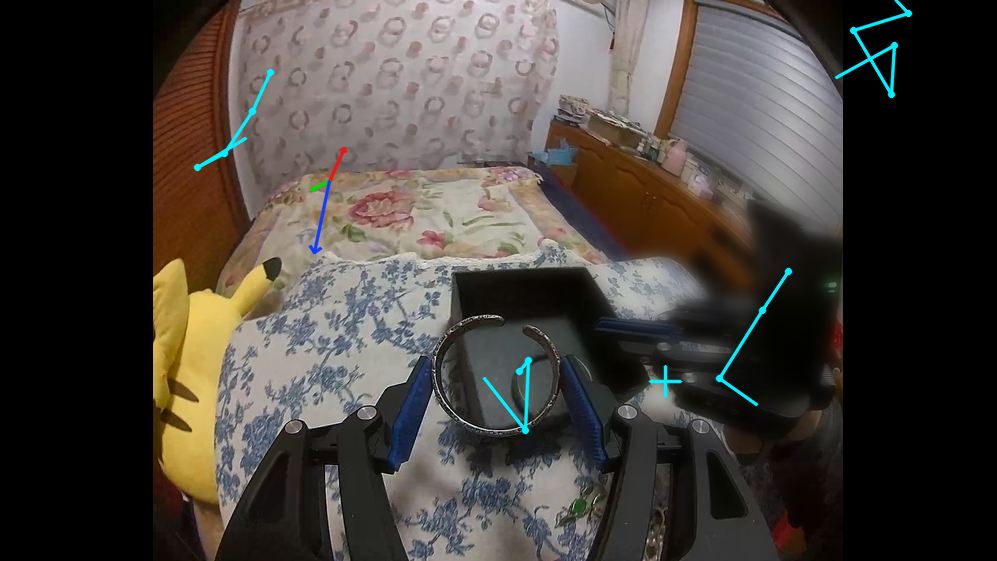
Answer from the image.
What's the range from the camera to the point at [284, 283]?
~52.5cm
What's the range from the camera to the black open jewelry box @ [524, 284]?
~23.7cm
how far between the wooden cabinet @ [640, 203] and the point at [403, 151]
~162.1cm
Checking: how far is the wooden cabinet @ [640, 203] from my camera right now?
~131.2cm
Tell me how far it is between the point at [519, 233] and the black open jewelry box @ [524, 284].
~68.2cm
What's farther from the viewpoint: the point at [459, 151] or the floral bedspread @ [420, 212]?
the point at [459, 151]
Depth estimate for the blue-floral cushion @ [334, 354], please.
~20.0cm
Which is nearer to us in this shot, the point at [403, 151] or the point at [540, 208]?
the point at [540, 208]
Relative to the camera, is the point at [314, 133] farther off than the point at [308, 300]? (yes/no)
yes
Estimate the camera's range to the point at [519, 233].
~88.7cm
